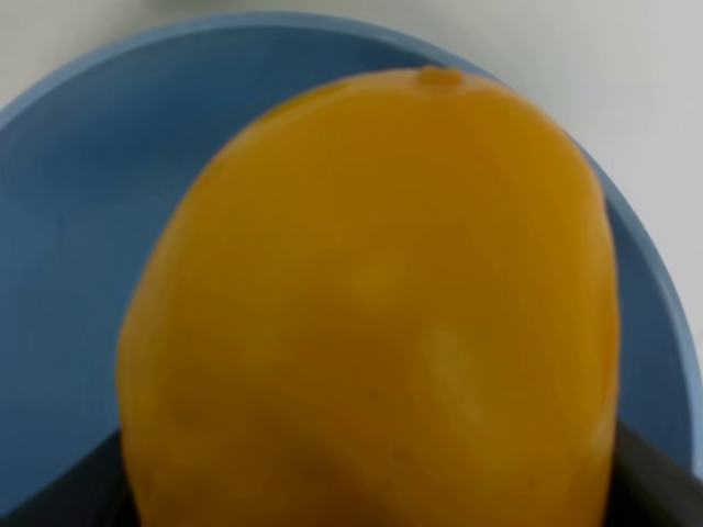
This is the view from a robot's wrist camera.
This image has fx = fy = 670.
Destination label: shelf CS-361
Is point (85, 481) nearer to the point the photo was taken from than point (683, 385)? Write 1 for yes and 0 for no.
1
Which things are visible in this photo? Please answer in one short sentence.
A glossy yellow-orange rounded object, a blue bowl, a pale surface and dark gripper fingers are visible.
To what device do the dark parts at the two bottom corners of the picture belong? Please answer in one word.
Gripper
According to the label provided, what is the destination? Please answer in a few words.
Shelf CS-361
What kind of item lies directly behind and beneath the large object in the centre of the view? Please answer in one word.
Bowl
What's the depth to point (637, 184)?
0.23 meters.
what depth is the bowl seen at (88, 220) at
0.21 meters.
